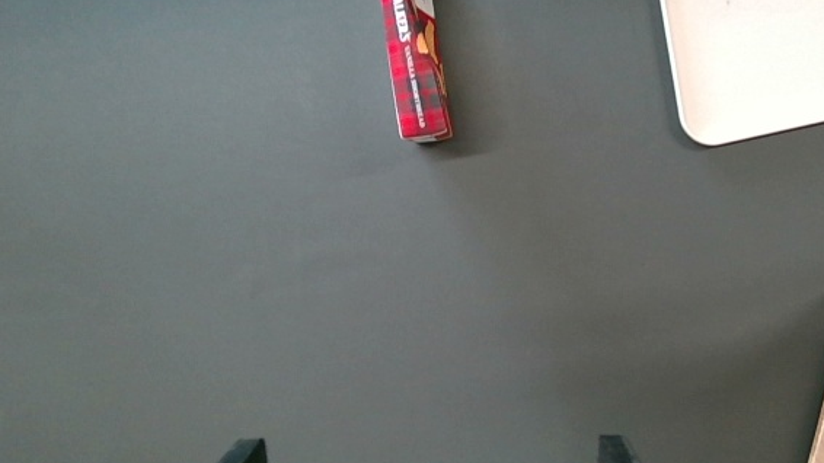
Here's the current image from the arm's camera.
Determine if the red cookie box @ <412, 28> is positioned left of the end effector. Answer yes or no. Yes.
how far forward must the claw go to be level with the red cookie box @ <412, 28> 13.5 in.
